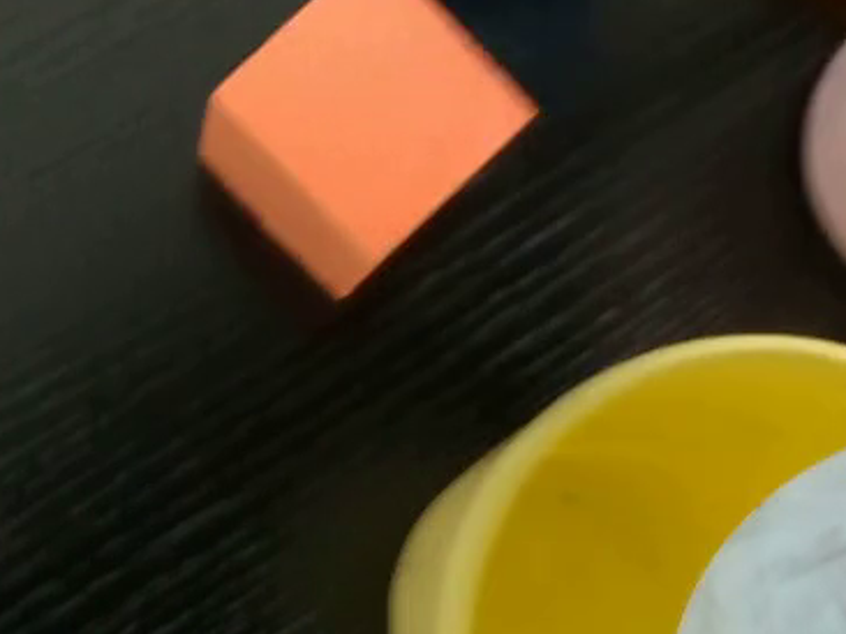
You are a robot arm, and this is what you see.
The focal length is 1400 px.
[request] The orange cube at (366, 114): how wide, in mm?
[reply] 53 millimetres.
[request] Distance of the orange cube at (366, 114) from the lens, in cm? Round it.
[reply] 25 centimetres.
